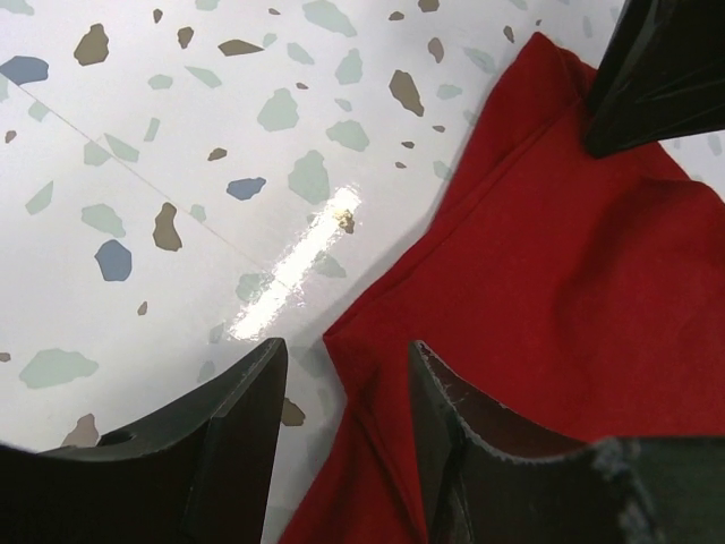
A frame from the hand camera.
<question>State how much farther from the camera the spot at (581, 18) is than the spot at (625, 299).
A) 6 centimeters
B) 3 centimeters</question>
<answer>A</answer>
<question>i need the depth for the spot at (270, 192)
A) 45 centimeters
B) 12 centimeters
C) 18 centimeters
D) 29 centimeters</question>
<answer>C</answer>
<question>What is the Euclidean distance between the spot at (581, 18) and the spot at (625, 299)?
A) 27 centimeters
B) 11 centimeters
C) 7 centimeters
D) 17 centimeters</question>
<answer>D</answer>
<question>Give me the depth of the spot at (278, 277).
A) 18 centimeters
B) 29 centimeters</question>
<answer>A</answer>
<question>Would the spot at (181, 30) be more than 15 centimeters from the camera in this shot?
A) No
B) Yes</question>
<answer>B</answer>
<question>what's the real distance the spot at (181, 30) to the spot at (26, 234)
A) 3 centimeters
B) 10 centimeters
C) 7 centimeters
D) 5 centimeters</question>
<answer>B</answer>
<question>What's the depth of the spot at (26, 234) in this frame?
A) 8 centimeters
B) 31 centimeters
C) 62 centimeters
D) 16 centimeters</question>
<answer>D</answer>
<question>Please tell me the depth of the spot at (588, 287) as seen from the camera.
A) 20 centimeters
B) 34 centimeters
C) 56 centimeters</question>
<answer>A</answer>
